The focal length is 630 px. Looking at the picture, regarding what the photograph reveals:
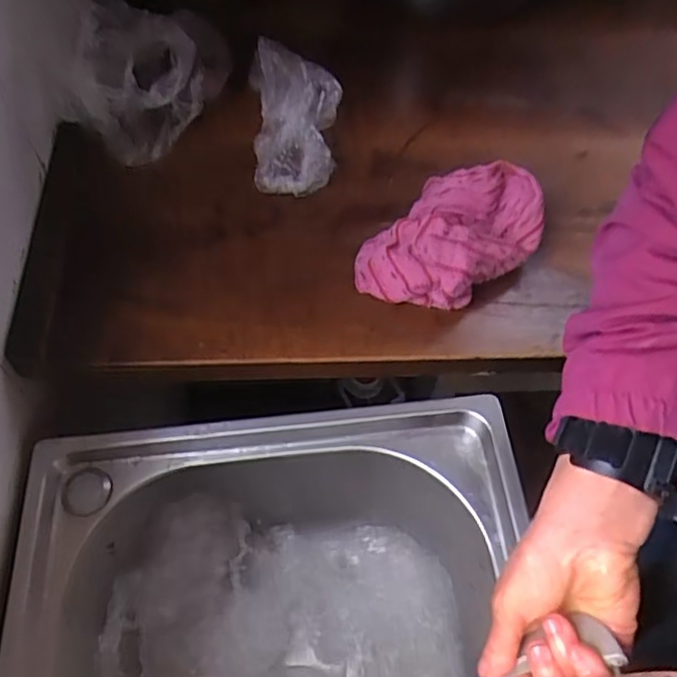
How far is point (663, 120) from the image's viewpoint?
11.93 inches

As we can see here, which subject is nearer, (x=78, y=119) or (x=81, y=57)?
(x=81, y=57)

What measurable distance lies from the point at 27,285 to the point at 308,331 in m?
0.238

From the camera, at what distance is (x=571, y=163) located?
2.011 feet

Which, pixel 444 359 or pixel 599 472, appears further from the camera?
pixel 444 359

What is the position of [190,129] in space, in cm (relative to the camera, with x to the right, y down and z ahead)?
(-13.9, -19.6, 58.9)

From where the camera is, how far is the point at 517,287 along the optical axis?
531 millimetres

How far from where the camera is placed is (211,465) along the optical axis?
0.512 meters

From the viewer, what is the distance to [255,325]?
1.647 ft

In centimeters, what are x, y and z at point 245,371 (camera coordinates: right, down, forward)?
(-7.4, 2.6, 49.5)

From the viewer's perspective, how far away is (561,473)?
0.359 m

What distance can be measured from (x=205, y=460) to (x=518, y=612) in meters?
0.267

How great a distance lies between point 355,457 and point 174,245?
236 mm

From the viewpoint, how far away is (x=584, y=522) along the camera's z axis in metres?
0.343

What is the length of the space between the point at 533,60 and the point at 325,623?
66.9cm

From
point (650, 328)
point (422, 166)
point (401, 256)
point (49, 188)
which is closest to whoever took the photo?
point (650, 328)

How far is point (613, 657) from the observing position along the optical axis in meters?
0.329

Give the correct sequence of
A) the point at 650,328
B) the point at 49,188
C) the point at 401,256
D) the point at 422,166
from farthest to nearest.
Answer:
1. the point at 422,166
2. the point at 49,188
3. the point at 401,256
4. the point at 650,328

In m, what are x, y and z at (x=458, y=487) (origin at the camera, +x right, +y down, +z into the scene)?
(0.094, 0.116, 0.489)

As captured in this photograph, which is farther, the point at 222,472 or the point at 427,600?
the point at 427,600

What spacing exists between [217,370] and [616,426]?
290mm

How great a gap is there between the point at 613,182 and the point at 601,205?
3.8cm

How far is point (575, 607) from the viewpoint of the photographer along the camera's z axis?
358mm
